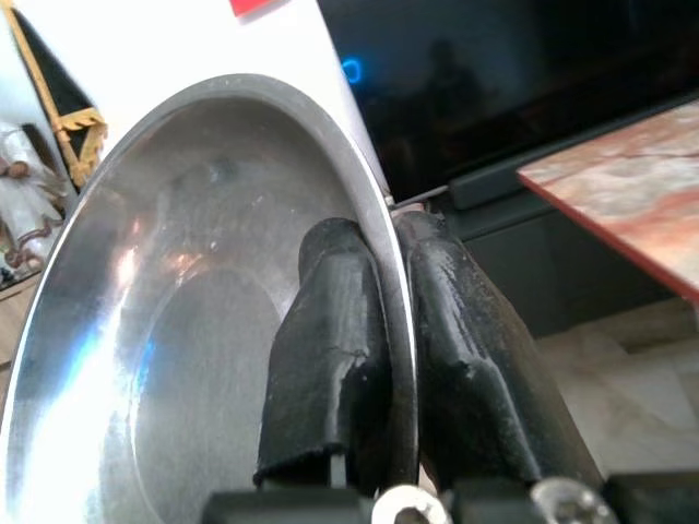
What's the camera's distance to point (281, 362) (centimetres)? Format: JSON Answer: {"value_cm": 6.2}
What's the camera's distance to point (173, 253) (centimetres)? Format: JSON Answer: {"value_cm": 17.9}
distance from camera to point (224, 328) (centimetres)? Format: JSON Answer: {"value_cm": 15.1}
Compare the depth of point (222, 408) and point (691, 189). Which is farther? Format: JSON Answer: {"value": "point (691, 189)"}
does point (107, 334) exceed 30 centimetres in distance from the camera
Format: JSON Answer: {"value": false}
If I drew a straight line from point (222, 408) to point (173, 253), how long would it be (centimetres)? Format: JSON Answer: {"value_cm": 7.0}
